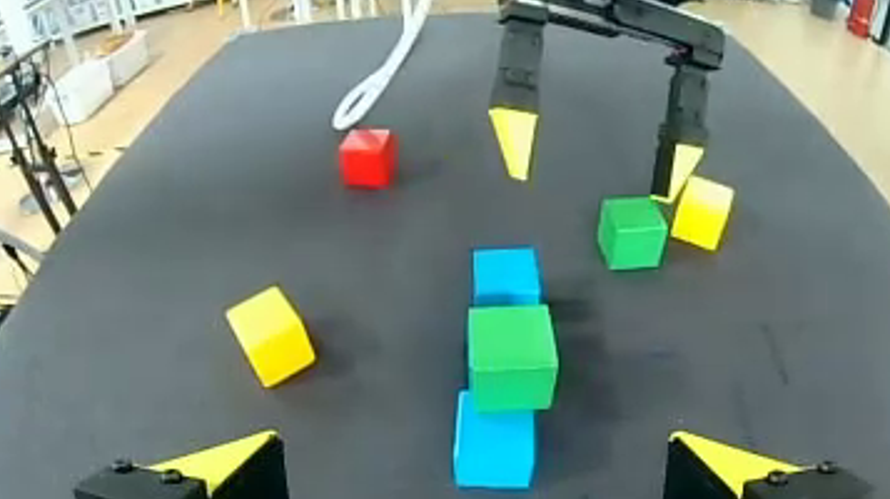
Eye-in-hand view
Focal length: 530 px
the yellow cube located at <265, 323> camera depth:
22.6 centimetres
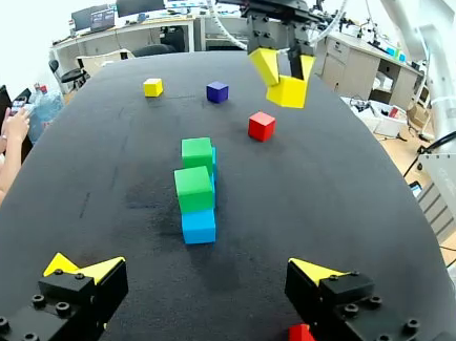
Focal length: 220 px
the purple cube located at <218, 91> camera depth:
39.0 centimetres
